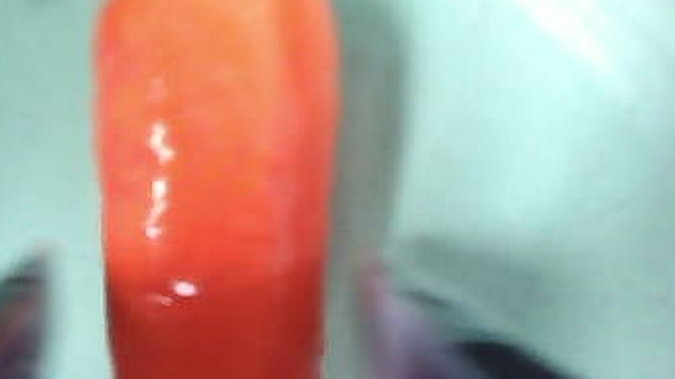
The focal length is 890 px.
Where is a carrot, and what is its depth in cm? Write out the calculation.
Position in the image: (214, 224)
Edges: (105, 256), (324, 256)
Span in the image = 324 − 105 = 219 px
True span ≈ 3.1 cm
Distance = focal length × true span / span in the image = 890 × 3.1 / 219 = 12.6 cm
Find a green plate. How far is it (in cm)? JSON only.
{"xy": [589, 125], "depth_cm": 14.8}
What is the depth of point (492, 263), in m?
0.15
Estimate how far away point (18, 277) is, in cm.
11.9
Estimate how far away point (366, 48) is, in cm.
16.1
